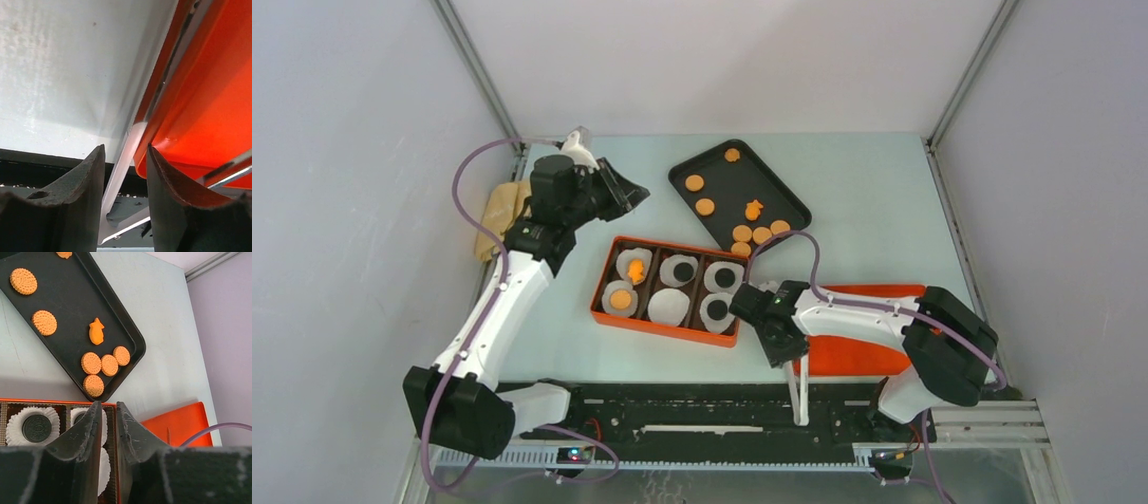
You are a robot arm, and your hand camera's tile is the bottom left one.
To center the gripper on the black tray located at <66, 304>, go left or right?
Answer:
Left
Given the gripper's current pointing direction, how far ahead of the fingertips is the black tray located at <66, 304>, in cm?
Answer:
34.0 cm
